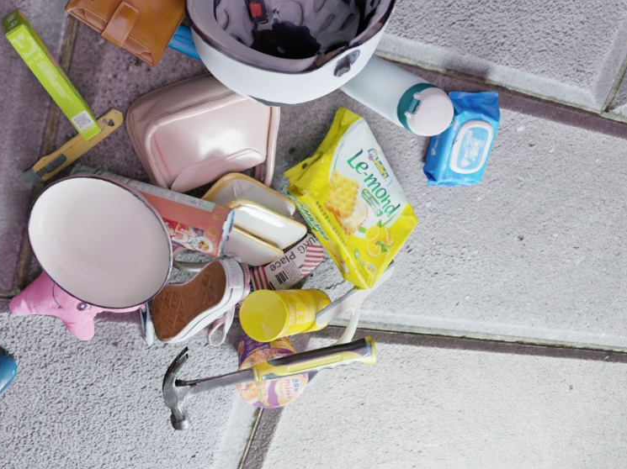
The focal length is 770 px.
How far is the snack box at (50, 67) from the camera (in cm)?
93.2
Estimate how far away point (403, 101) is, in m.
0.978
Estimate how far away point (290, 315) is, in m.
1.109
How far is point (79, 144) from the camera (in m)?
1.009
